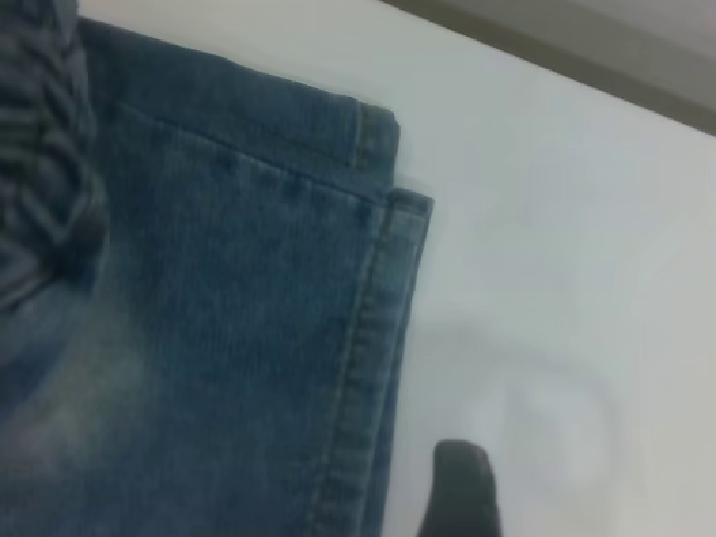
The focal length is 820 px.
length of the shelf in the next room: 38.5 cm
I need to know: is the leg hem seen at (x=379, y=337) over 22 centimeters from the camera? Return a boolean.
true
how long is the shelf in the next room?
38.5 cm
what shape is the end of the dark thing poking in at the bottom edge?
it has a blunt, rounded tip.
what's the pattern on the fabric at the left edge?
it has dark and light stripes.
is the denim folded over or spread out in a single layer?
it's folded, with one layer lying over another.
